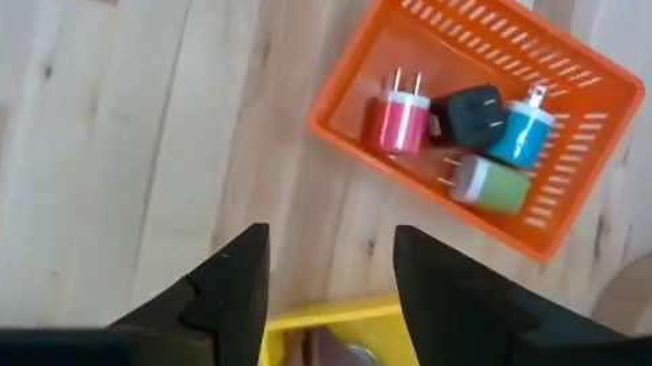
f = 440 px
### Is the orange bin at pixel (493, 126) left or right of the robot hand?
Right

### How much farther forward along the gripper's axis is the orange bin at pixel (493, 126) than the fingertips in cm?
14.4 cm

